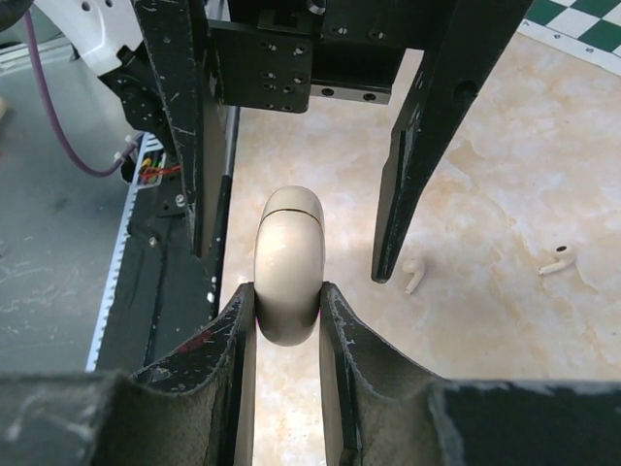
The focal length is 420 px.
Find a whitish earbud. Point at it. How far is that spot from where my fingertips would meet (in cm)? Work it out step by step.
Where the fingertips would meet: pixel (291, 294), depth ≈ 14.9 cm
Whitish earbud: pixel (564, 251), depth ≈ 31.9 cm
Forward = object depth − fingertip depth = 31.9 − 14.9 = 17.0 cm
Right of the fingertips ≈ 20.4 cm
Down from the fingertips ≈ -0.8 cm
Distance = √(forward² + right² + down²) = √(17.0² + 20.4² + (-0.8)²) = 26.6 cm
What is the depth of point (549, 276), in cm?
32.9
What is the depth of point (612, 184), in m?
0.349
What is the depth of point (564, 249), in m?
0.322
